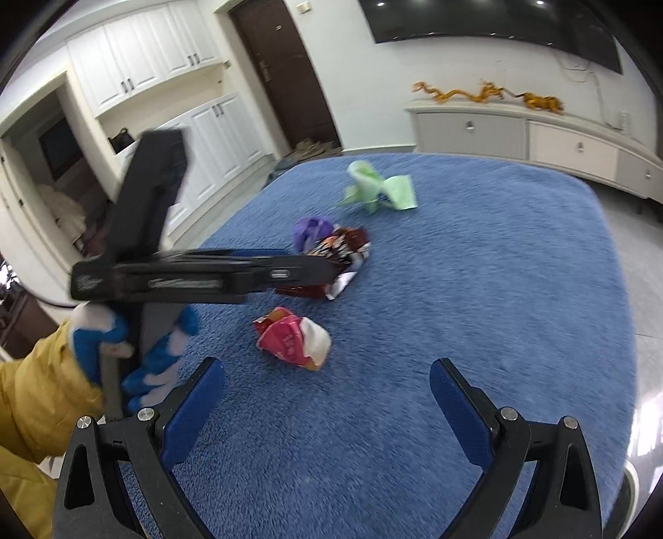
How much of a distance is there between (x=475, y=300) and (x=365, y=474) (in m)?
0.144

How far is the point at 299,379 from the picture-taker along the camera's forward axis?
177 mm

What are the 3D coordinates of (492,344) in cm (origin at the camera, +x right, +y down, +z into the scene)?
(11.1, 3.8, 14.3)

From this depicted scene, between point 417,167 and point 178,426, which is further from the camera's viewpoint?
point 417,167

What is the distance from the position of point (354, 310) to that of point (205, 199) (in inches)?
90.35

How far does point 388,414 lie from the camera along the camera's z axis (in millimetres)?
140

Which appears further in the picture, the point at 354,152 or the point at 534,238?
the point at 354,152

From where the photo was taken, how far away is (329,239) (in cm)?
22.5

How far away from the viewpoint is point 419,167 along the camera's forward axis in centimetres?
33.5

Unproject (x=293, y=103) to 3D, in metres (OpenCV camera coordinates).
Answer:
(-0.334, -1.877, 2.064)

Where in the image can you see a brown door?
[286, 70]

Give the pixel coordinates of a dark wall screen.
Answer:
[489,25]

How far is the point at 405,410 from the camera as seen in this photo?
0.138 meters

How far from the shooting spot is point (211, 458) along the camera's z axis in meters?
0.148

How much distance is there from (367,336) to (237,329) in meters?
0.128

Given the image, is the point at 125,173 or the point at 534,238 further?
the point at 534,238

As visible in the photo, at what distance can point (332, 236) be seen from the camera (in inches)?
8.93

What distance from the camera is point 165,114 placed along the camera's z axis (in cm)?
150.0

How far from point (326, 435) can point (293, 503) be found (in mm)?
52
